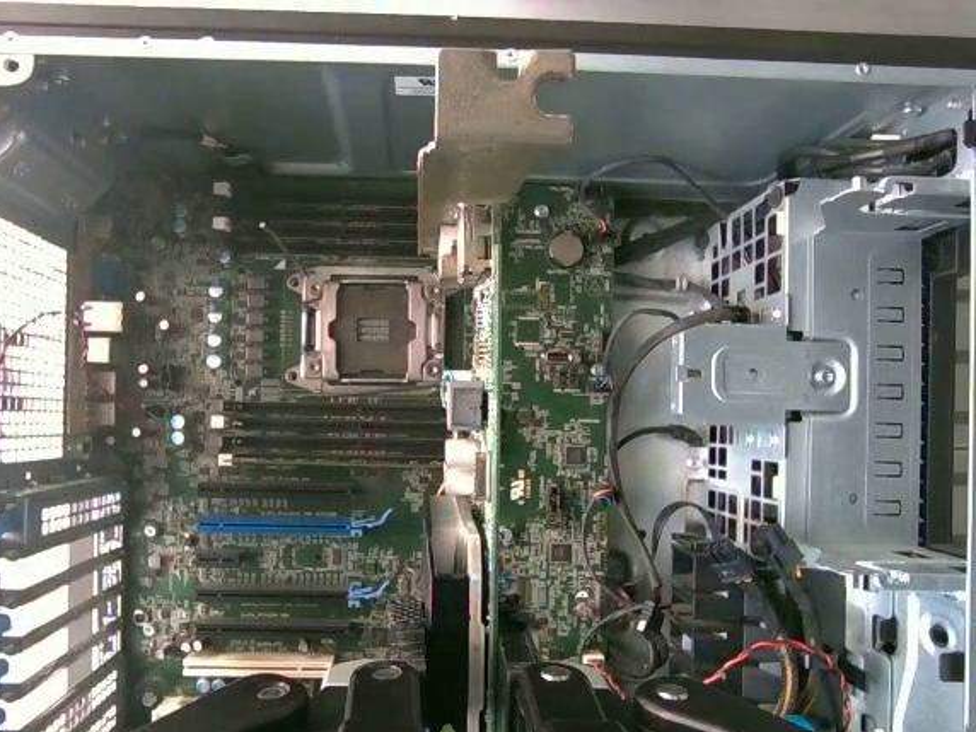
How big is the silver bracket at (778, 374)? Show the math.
Actual span ≈ 8.7 cm
Endpoints: (673, 374), (850, 374)
Apparent span = 850 − 673 = 177 px
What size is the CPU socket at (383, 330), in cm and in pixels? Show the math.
Actual span ≈ 8.2 cm
Endpoints: (302, 330), (442, 330)
Apparent span = 442 − 302 = 140 px
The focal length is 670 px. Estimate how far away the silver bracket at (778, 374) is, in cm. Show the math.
Depth = focal length × actual span ÷ apparent span = 670 × 8.7 ÷ 177 = 32.9 cm
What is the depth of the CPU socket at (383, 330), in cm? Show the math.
Depth = focal length × actual span ÷ apparent span = 670 × 8.2 ÷ 140 = 39.2 cm
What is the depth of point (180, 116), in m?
0.323
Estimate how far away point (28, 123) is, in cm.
27.2
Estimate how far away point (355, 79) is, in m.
0.285
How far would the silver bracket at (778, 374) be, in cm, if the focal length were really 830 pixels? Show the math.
Depth = focal length × actual span ÷ apparent span = 830 × 8.7 ÷ 177 = 40.8 cm
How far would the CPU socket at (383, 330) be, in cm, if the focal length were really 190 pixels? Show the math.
Depth = focal length × actual span ÷ apparent span = 190 × 8.2 ÷ 140 = 11.1 cm
